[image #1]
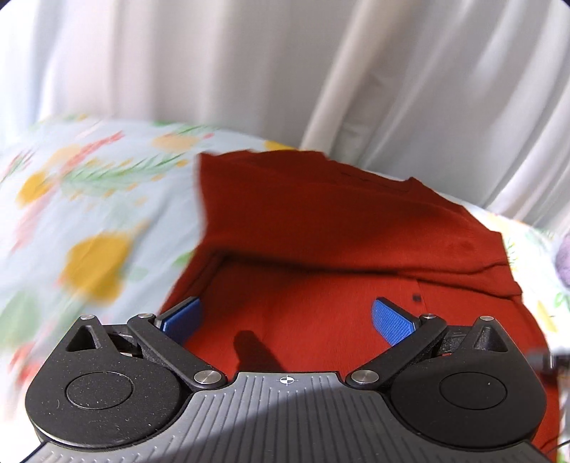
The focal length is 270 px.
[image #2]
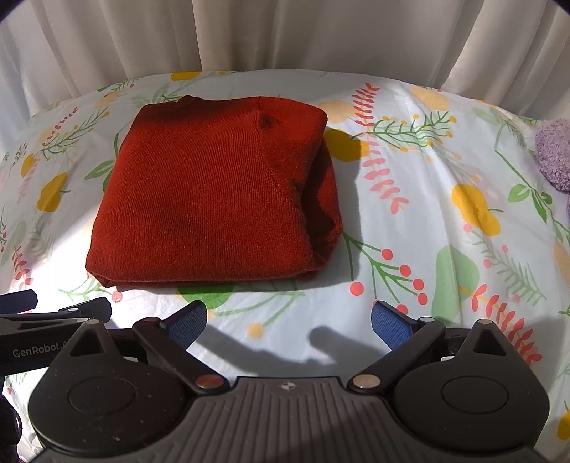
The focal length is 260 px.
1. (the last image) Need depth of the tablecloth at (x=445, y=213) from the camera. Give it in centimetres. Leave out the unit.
25.7
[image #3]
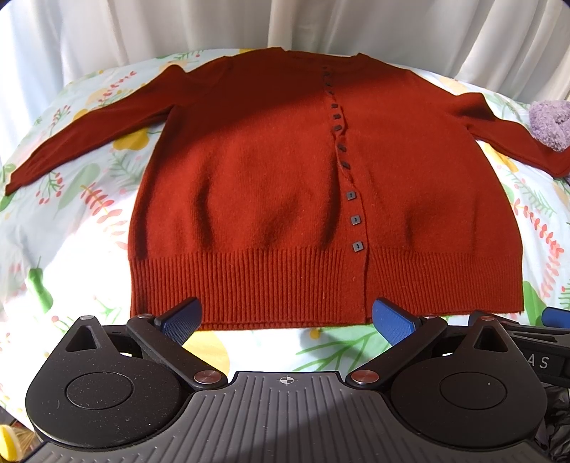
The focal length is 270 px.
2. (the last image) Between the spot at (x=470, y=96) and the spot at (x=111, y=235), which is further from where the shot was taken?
spot at (x=470, y=96)
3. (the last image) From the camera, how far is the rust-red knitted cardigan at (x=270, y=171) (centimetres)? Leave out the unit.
28.6
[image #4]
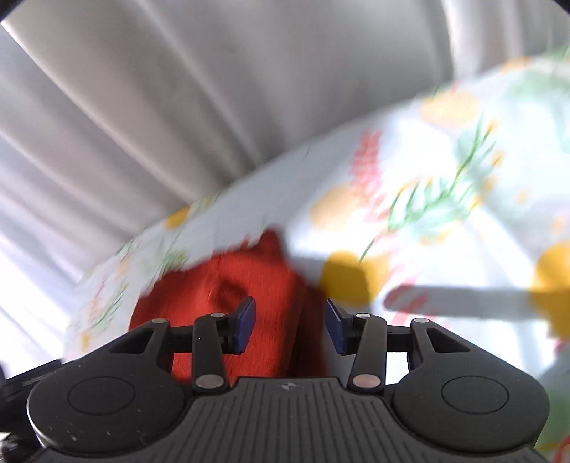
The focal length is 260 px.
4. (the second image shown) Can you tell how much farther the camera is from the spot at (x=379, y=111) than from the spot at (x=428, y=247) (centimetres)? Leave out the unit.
10.2
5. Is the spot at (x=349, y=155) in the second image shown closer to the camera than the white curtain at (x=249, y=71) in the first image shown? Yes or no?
Yes.
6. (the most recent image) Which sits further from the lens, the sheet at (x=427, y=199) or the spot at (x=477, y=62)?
spot at (x=477, y=62)
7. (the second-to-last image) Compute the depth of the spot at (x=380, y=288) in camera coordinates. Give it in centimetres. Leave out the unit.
22.6
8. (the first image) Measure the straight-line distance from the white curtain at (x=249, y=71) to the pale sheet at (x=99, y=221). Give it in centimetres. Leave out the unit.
30.3
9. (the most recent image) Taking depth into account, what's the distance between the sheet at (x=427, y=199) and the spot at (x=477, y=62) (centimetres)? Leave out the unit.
27.1
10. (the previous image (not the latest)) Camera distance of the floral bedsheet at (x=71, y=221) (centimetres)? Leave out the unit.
25.6
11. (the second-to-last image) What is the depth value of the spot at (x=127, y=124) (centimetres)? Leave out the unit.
33.8
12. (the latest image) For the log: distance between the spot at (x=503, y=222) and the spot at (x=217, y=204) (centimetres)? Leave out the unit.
35.7
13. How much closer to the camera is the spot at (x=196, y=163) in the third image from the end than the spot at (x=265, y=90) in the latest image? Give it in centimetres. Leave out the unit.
8.8
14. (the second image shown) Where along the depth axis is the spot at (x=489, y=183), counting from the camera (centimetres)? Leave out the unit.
28.0
